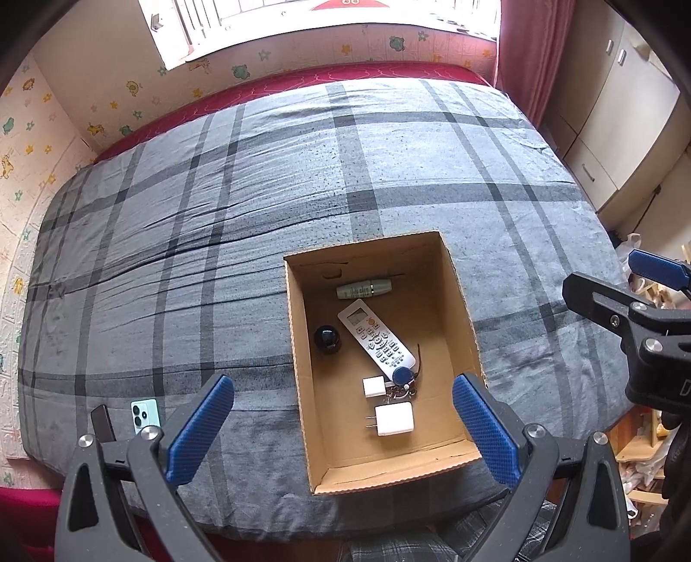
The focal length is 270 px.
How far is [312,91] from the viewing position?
25.81 inches

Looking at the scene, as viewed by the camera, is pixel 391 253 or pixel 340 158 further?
pixel 340 158

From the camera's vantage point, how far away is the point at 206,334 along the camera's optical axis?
429mm

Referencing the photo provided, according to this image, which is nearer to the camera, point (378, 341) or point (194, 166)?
point (378, 341)

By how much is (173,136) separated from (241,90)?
0.39 meters

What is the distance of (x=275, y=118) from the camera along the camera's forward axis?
2.045 ft

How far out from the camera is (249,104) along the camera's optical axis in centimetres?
66.6

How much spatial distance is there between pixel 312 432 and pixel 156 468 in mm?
262

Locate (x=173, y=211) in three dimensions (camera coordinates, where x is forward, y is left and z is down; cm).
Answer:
(54.7, 42.1, -22.1)

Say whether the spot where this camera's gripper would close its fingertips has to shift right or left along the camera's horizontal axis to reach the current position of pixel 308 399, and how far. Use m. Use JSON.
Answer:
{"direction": "left", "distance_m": 0.038}

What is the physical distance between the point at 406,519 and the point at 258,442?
0.865 feet

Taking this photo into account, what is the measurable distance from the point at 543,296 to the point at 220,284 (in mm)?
618

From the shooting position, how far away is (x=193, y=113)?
0.78m

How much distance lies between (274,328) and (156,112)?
1.33 metres

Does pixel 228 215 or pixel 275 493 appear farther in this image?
pixel 228 215

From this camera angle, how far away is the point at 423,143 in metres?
0.56

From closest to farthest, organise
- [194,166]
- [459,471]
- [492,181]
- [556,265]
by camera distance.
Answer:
[459,471] → [556,265] → [492,181] → [194,166]

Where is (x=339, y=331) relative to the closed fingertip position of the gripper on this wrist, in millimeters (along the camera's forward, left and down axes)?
(285, 2, 16)

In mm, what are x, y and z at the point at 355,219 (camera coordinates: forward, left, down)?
(486, -27, -150)

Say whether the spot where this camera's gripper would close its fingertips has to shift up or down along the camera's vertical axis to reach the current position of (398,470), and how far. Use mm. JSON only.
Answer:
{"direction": "down", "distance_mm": 170}

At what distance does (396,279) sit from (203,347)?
357mm

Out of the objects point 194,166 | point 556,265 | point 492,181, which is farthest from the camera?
point 194,166

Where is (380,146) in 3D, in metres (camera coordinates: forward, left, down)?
(0.560, -0.095, -0.366)

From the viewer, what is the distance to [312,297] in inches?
17.24

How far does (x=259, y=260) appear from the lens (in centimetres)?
47.9

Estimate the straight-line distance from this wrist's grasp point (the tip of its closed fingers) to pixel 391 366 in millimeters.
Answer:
252

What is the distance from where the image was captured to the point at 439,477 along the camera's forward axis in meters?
0.32
